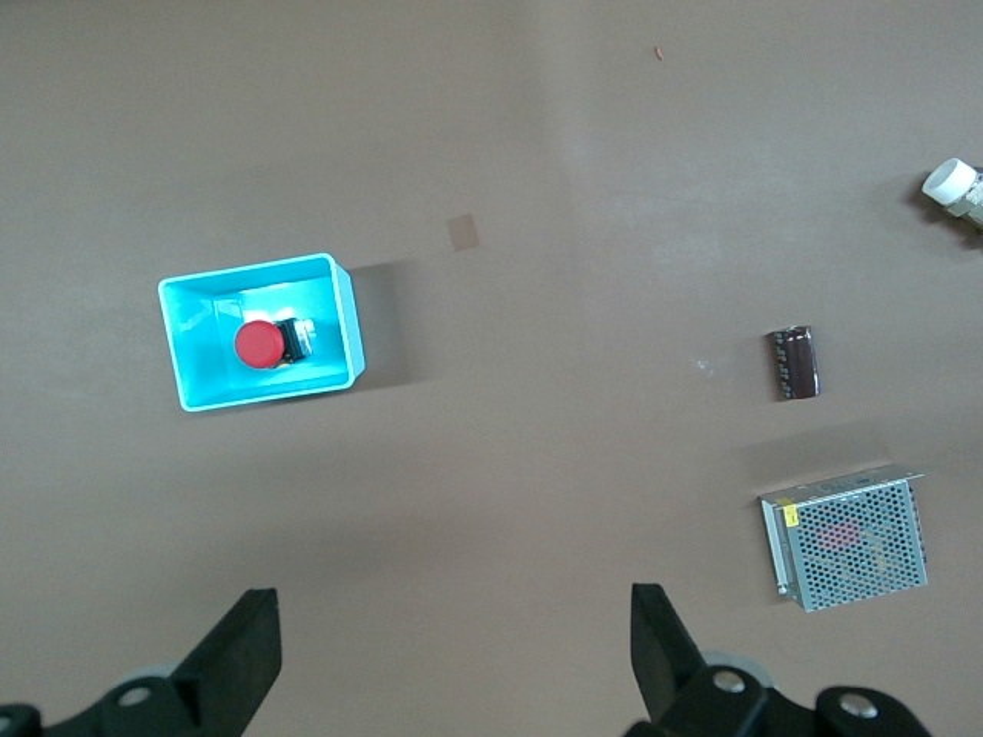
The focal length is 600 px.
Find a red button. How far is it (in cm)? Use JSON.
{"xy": [261, 346], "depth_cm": 46.5}
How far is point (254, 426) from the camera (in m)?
0.551
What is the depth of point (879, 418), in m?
0.539
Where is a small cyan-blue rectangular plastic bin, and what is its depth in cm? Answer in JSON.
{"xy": [206, 306], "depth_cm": 52.5}
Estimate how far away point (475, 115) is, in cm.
52.4
